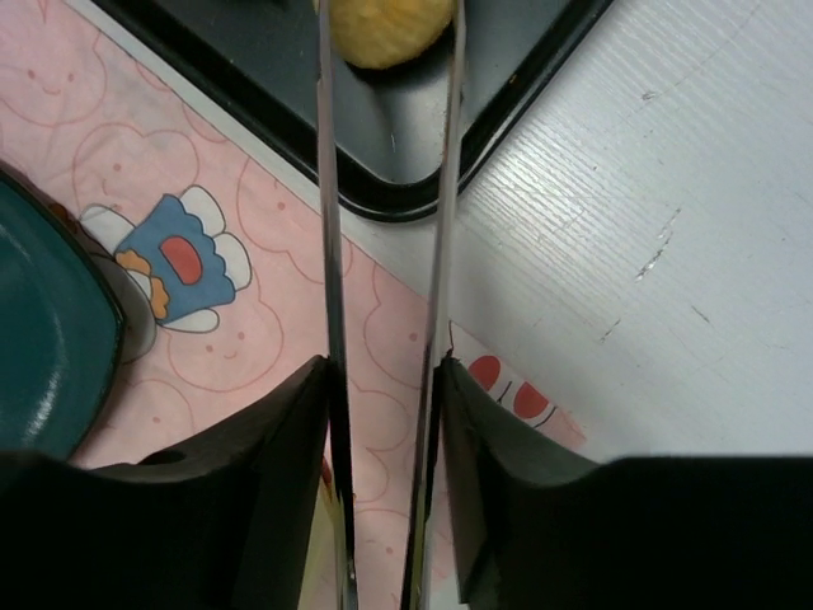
Prompt: Point to the bun, then give the depth in inches. If it isn't there, say null.
Response: 384,31, 8 inches

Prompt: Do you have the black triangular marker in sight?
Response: Nope.

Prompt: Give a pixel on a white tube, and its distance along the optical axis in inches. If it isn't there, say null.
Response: null

